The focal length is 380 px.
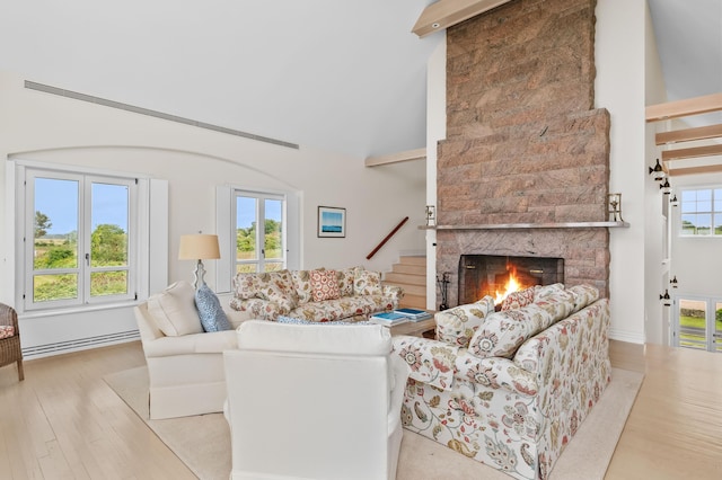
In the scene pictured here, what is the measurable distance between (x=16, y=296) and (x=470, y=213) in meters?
5.46

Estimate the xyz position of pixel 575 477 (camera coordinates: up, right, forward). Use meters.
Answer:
(-1.27, 1.15, 2.04)

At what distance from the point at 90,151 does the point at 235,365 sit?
154 inches

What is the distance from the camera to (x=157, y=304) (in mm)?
2695

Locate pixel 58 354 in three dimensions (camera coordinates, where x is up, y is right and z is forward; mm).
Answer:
(-1241, -3284, 4145)

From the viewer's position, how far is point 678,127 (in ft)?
26.4

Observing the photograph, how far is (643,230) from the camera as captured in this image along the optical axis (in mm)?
4375

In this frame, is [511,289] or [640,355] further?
[511,289]

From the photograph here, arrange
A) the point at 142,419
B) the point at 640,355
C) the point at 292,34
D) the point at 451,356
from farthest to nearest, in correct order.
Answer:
the point at 292,34
the point at 640,355
the point at 142,419
the point at 451,356

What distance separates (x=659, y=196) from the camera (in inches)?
225

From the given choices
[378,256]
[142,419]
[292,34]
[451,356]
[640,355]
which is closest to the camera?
[451,356]

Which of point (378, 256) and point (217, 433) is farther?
point (378, 256)

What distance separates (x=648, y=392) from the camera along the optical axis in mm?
3158

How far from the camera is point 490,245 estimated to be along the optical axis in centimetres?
538

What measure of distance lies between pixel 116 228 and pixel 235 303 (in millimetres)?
1774

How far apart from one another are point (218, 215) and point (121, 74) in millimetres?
2020

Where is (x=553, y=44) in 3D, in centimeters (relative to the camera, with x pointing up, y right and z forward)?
(247, 243, 482)

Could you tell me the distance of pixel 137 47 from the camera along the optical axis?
4.09m

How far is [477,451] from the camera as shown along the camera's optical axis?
2178 millimetres

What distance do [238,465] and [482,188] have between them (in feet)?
15.1

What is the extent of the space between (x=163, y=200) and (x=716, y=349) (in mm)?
12279

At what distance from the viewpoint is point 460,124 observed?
5.66 m
